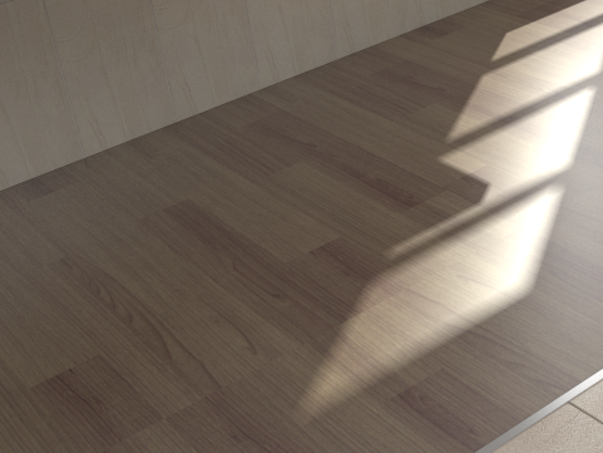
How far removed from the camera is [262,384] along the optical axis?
2221 mm

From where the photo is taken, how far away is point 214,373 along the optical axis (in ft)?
7.46

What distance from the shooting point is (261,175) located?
118 inches

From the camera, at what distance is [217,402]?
2.19m

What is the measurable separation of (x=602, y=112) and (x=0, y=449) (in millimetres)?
1822

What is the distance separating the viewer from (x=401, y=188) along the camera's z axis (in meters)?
2.83

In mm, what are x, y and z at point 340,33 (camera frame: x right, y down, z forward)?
(127, -628, 3603)

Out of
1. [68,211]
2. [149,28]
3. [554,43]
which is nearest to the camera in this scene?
[68,211]

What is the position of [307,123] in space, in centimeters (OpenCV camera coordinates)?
(2, -30, 324)

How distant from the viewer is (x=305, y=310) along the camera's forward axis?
2421 mm

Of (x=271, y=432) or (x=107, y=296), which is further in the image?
(x=107, y=296)

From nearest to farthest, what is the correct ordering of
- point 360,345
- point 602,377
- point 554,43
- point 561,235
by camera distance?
1. point 602,377
2. point 360,345
3. point 561,235
4. point 554,43

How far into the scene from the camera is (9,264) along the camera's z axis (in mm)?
2773

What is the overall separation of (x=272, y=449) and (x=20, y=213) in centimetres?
125

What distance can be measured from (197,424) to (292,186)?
3.05 ft

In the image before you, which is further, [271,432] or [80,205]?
[80,205]

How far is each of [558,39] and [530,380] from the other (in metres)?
1.73

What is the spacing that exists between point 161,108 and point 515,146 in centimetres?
107

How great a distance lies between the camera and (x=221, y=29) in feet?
11.0

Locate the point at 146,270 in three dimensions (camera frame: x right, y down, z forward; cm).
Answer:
(-37, 10, 266)

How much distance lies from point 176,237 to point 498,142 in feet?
2.96

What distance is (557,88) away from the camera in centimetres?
322

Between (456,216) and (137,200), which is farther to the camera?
(137,200)
